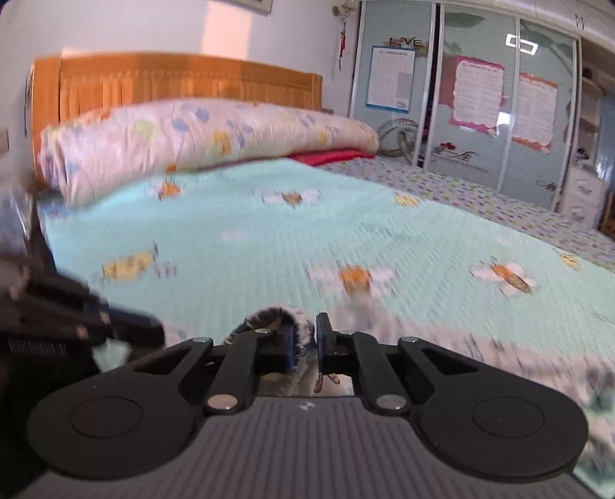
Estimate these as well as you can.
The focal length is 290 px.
- point [320, 142] or point [89, 325] nearer to camera
1) point [89, 325]
2) point [320, 142]
- 1)
- Report the depth difference of point [439, 48] with respect to point [496, 272].
1) 131.6 cm
2) 285.9 cm
- 1)
- Find which of point [383, 453] and point [308, 152] lies farther from the camera.
1) point [383, 453]
2) point [308, 152]
- 2)
